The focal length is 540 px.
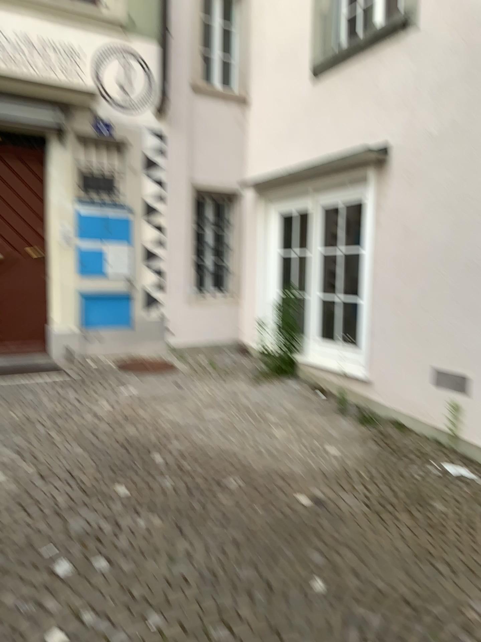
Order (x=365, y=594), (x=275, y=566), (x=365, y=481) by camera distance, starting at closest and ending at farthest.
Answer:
(x=365, y=594), (x=275, y=566), (x=365, y=481)

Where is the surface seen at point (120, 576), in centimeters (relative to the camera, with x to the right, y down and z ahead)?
(-54, 115, 239)

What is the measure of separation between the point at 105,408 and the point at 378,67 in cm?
380

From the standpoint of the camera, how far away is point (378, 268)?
4707 mm

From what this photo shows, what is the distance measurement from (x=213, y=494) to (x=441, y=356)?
211 centimetres

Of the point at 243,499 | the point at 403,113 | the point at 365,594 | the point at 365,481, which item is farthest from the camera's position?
the point at 403,113

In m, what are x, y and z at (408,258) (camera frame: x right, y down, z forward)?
(1.38, -0.50, 4.44)

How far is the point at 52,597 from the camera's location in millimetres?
2256

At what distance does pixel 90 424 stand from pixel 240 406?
1310 millimetres

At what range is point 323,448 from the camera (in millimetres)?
3930

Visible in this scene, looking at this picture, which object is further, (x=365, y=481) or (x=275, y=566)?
(x=365, y=481)

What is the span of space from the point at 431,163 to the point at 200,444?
9.11 feet

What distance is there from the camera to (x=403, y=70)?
445 centimetres

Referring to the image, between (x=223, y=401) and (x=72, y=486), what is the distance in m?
1.90

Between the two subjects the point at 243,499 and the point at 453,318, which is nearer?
the point at 243,499

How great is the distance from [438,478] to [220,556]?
1.72m

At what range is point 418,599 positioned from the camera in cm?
237

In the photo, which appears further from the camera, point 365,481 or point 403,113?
point 403,113

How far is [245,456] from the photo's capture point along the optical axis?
3.71 m

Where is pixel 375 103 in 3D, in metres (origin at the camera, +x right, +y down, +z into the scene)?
(1.19, -1.92, 4.77)

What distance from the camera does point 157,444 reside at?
12.5 ft

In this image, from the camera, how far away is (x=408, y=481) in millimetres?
3504

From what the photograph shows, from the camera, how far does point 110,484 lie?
126 inches
